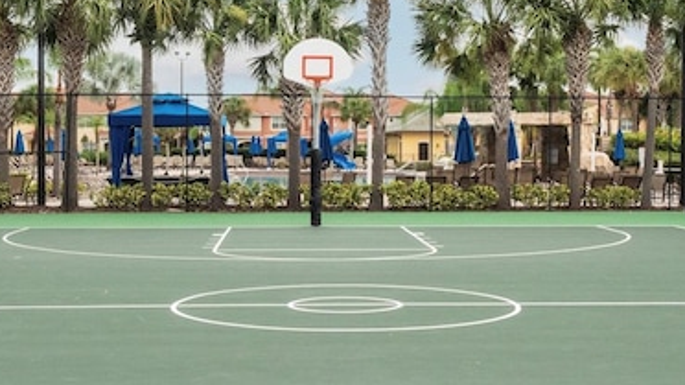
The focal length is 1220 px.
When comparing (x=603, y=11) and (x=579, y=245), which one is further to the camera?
(x=603, y=11)

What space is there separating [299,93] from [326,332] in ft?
56.1

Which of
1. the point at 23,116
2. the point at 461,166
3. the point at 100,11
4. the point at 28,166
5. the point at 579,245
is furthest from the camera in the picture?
the point at 23,116

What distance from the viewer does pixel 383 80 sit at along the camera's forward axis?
2746 centimetres

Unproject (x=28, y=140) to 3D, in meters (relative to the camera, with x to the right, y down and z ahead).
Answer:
(-20.54, -3.37, 79.41)

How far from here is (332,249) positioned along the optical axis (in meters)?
18.1

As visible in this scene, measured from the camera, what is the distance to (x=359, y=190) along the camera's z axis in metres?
27.3

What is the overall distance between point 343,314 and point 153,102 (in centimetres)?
1788

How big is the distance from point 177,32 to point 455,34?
6.20 meters

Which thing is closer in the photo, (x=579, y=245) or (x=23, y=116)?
(x=579, y=245)

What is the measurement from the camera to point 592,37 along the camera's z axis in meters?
27.6

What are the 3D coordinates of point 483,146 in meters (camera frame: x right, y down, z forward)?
(4.36, -1.43, 37.76)

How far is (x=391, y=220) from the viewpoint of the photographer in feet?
81.2

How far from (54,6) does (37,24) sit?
0.62 m

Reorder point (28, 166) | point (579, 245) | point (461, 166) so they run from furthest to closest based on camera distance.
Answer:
point (28, 166), point (461, 166), point (579, 245)

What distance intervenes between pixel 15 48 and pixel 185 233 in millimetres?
8847

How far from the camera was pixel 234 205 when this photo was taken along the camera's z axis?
89.1ft

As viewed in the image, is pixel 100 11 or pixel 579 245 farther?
pixel 100 11

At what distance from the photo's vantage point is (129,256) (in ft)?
55.5

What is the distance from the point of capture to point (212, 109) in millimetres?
26938

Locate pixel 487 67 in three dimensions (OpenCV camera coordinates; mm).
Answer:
(3283, -2844, 27666)

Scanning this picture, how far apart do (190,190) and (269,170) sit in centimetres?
2390

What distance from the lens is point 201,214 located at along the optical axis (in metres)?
26.0
